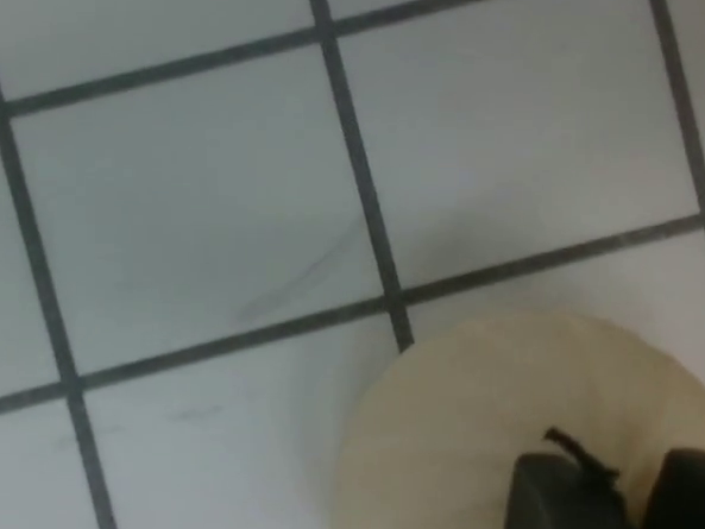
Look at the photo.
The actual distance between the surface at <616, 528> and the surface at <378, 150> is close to 6.9 centimetres.
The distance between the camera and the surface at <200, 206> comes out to 15.0 centimetres.
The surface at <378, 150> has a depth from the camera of 15.6 centimetres.
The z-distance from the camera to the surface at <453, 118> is 15.8 centimetres.
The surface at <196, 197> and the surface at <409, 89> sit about 3.4 centimetres from each other.
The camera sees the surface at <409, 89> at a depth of 15.6 centimetres.
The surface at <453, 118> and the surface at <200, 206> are 3.9 centimetres apart.
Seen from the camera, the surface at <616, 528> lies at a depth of 10.3 centimetres.
